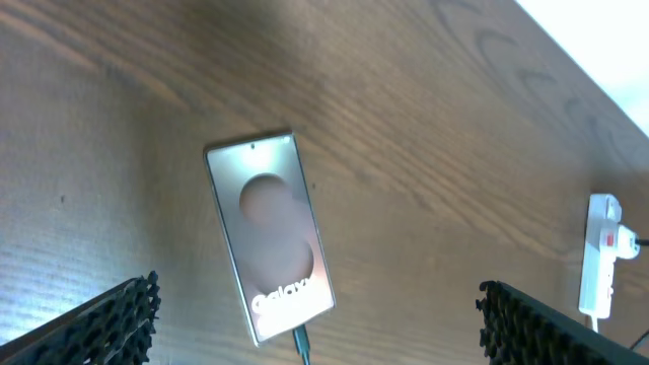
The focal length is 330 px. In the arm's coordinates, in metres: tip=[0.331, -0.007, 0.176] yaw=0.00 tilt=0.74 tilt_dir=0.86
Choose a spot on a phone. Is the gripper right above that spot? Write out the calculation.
Phone: at (269, 226)
Spot straight below the gripper: (201, 242)
Gap right in the picture: about 0.051 m
Gap up in the picture: about 0.012 m
Picture right, in the arm's axes = (cos(yaw), sin(yaw)) = (cos(0.00), sin(0.00)) = (1.000, 0.000)
Picture up, in the arm's axes = (-sin(yaw), cos(yaw)) = (0.000, 1.000)
Move = gap right * picture right + gap up * picture up = 0.051 * (1.000, 0.000) + 0.012 * (0.000, 1.000) = (0.051, 0.012) m
Goal = tip + move = (0.331, -0.007) + (0.051, 0.012) = (0.382, 0.005) m
Length of the move = sqrt(0.051^2 + 0.012^2) = 0.052 m
Lined up (within 0.02 m)? 0.052 >= 0.02, so no
